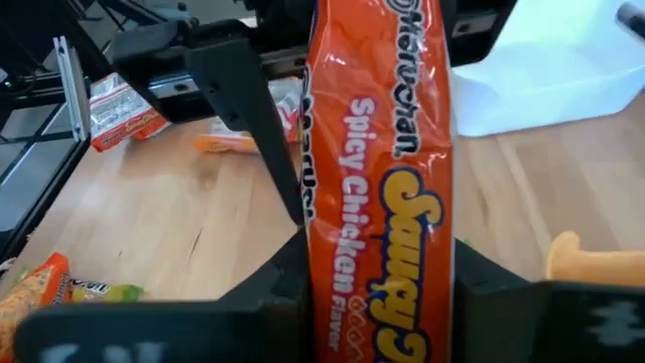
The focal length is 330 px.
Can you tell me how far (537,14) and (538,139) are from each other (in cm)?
16.6

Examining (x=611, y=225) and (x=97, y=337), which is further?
(x=611, y=225)

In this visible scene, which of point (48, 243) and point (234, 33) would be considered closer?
point (234, 33)

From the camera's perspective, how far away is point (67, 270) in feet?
0.971

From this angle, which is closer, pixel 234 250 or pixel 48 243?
pixel 234 250

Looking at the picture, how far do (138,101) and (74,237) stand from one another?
18.2cm

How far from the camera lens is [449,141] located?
67 mm

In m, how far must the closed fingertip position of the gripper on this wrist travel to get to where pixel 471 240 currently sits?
0.215

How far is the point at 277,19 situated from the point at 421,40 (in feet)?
0.320

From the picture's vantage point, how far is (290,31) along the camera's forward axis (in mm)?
148

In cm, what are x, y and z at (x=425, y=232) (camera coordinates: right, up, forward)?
(2.1, -1.0, 6.6)

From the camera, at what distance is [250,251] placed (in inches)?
12.67

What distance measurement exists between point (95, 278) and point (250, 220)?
17.3 centimetres

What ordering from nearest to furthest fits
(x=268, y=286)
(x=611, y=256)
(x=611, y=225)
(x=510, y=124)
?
(x=268, y=286) < (x=611, y=256) < (x=611, y=225) < (x=510, y=124)

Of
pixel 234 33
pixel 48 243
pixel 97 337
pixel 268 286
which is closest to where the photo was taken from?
pixel 97 337

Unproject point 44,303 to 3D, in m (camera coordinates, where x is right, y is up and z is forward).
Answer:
(-0.222, -0.098, 0.260)

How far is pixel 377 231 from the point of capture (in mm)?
68

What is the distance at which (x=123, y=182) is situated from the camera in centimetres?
42.3

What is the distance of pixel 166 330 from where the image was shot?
0.036m

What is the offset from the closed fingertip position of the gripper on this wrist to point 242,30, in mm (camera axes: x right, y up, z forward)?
(-43, 81, 26)

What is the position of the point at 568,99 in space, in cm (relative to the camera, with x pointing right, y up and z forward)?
(23.5, 7.8, 30.7)

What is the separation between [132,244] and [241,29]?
0.312m

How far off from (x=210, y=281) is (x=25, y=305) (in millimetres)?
136

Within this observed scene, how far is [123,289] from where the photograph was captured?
29.7 cm

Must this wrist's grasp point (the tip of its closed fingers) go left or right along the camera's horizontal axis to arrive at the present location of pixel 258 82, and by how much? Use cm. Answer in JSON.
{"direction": "left", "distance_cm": 3.7}

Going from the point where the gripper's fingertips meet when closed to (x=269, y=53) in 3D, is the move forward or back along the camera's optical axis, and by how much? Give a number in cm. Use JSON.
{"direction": "forward", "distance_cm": 3.6}

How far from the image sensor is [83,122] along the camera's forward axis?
1.620ft
